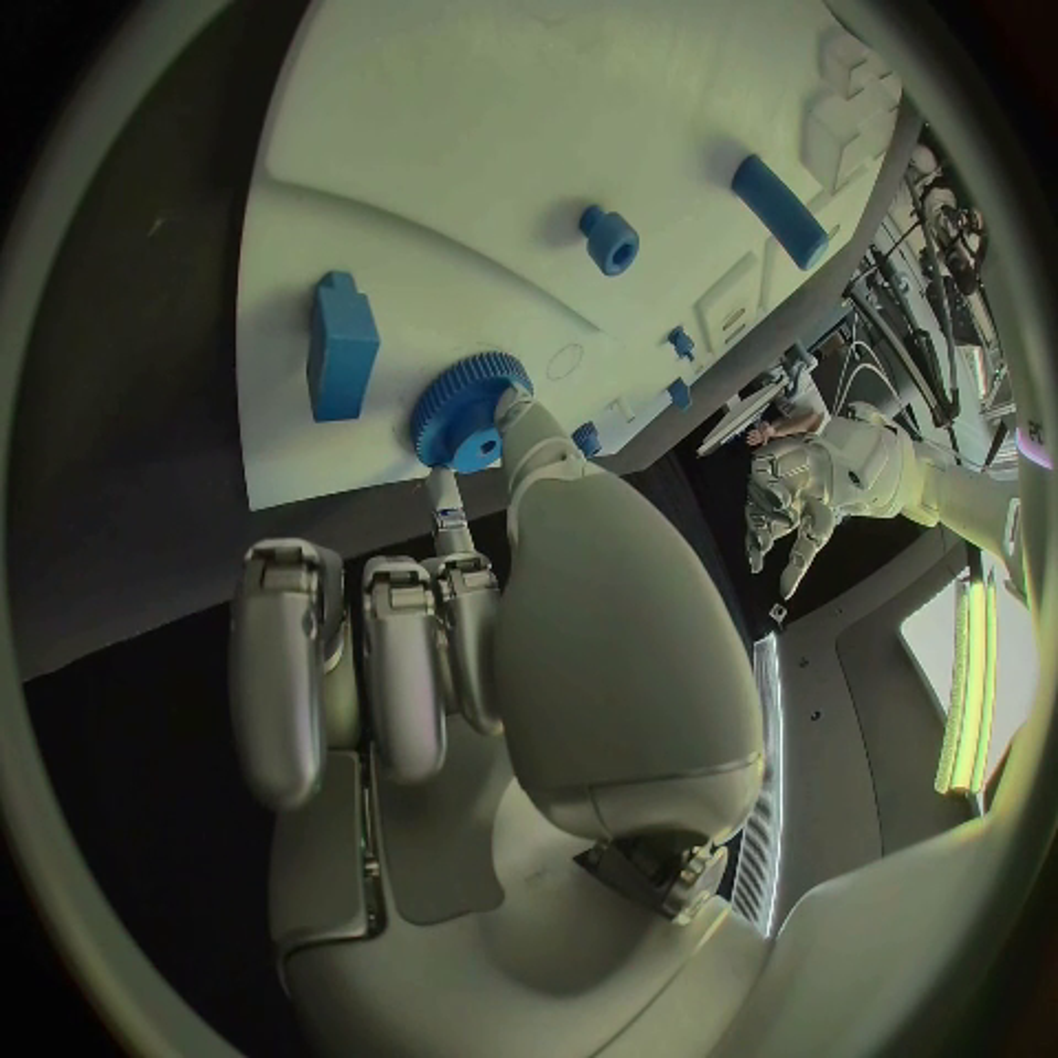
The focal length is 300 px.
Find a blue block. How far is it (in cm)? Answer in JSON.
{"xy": [342, 347], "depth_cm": 5.2}
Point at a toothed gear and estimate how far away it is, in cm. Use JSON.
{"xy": [452, 417], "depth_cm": 12.3}
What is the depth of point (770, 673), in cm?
175.2
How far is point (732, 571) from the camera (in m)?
2.111
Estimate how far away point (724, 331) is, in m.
0.200
